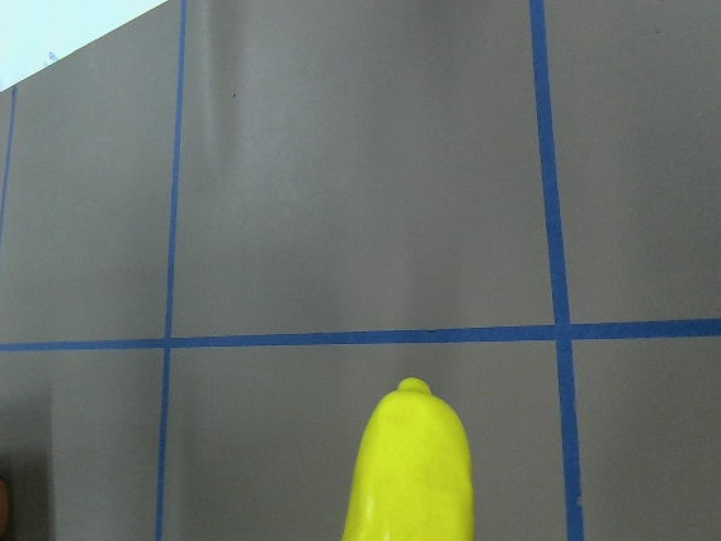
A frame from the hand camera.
From the viewpoint of this photo, the spot at pixel x=644, y=221 is 14.3 inches away.
When the spot at pixel x=324, y=478 and the spot at pixel x=632, y=43 are compared by distance to the camera, the closer is the spot at pixel x=632, y=43.
The spot at pixel x=203, y=193 is at a depth of 23.7 inches.
Judging by eye, the spot at pixel x=507, y=536 is 15.2 inches from the camera.
Of the spot at pixel x=74, y=530 and the spot at pixel x=8, y=10, the one sitting further away is the spot at pixel x=8, y=10.
